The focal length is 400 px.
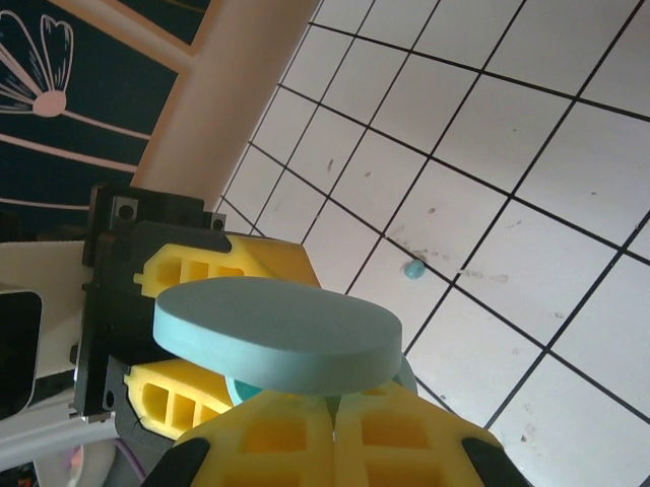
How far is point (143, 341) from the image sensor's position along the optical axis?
0.156m

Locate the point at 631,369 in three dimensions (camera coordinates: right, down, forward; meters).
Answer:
(0.232, 0.092, 0.300)

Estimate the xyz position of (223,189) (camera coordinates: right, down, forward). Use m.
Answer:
(-0.167, -0.097, 0.665)

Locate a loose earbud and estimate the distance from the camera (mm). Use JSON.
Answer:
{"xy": [413, 269], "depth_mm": 418}

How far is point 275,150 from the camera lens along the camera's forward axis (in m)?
0.599

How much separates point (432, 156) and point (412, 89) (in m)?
0.091

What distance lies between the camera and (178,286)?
96 mm

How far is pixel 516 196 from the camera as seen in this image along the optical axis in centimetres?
37.4

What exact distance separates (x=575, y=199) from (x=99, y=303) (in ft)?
1.191

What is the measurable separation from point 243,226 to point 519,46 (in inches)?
16.53

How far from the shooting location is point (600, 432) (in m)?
0.306

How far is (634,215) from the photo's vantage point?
0.315 metres

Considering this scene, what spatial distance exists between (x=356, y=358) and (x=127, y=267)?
0.347 ft

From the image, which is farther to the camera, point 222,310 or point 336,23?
point 336,23

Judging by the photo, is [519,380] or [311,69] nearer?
[519,380]

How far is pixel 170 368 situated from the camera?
139mm

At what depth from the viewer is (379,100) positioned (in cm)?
49.4

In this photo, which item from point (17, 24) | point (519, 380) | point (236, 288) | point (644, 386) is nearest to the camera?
point (236, 288)
